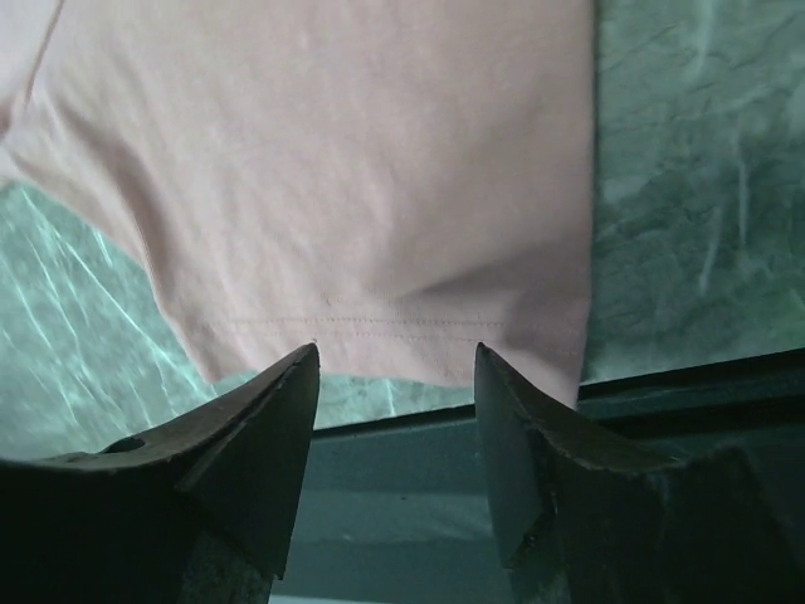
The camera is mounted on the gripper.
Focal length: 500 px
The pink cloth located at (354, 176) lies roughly 5.7 centimeters from the fingertips.
